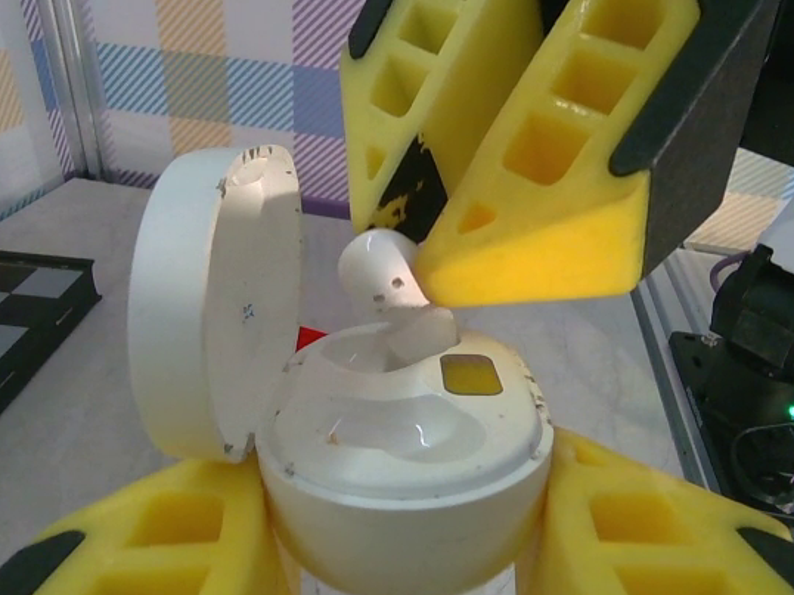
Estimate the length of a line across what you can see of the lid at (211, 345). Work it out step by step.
True size ≈ 3.6 cm
Opposite edges: (205, 458), (222, 150)
Size in the image = sqrt((222 - 205)^2 + (458 - 150)^2) = 308 px
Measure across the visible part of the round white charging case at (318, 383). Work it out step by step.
True size ≈ 5.7 cm
Opposite edges: (141, 227), (514, 556)
Size in the image = sqrt((514 - 141)^2 + (556 - 227)^2) = 497 px
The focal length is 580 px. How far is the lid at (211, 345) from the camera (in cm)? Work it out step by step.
Depth = focal length * true size / size in the image = 580 * 3.6 / 308 = 6.8 cm
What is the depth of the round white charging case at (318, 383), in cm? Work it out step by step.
Depth = focal length * true size / size in the image = 580 * 5.7 / 497 = 6.7 cm
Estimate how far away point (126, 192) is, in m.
0.739
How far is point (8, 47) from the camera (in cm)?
66.8
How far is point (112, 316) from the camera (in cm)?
52.3
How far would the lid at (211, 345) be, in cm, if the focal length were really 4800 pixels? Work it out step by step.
Depth = focal length * true size / size in the image = 4800 * 3.6 / 308 = 56.1 cm
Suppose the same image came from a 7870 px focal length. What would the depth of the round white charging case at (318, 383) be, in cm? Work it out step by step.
Depth = focal length * true size / size in the image = 7870 * 5.7 / 497 = 90.3 cm
